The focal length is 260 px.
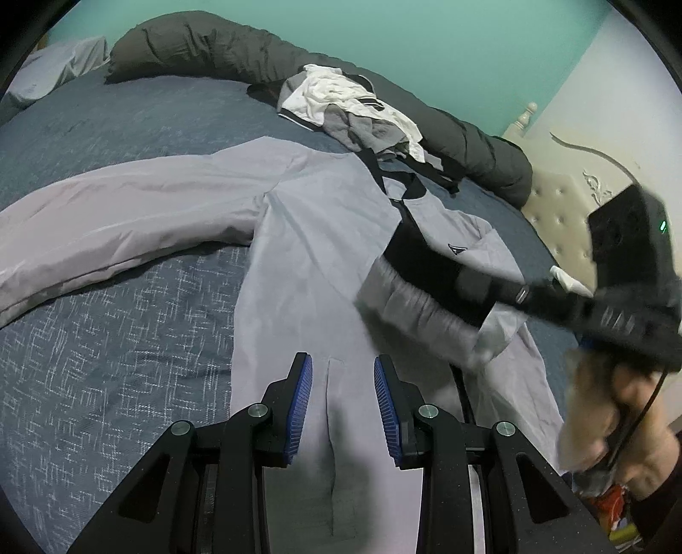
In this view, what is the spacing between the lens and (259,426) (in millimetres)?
70

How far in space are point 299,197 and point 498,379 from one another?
34.3cm

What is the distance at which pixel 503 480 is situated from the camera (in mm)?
45

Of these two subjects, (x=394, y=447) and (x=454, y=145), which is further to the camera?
(x=454, y=145)

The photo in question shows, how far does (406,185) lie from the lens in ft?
1.672

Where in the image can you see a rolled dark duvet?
(213,47)

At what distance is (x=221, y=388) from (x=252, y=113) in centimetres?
54.8

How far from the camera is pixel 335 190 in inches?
13.38

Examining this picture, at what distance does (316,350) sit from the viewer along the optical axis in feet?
0.664

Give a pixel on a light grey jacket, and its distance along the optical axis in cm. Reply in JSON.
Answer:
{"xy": [307, 256], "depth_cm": 24.3}

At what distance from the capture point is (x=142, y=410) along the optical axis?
0.129 metres

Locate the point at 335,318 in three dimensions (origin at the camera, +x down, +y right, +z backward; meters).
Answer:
(0.023, -0.005, -0.231)

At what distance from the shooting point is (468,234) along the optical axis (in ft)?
1.595

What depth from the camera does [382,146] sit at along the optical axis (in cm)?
56.0

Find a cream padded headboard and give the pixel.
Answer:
(567, 205)

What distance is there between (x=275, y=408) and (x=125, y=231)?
0.191 meters

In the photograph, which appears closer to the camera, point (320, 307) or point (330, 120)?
point (320, 307)

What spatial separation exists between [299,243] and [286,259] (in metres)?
0.030

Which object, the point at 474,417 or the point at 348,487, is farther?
the point at 474,417

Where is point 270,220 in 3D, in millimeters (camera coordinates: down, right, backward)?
(-66, -67, -233)
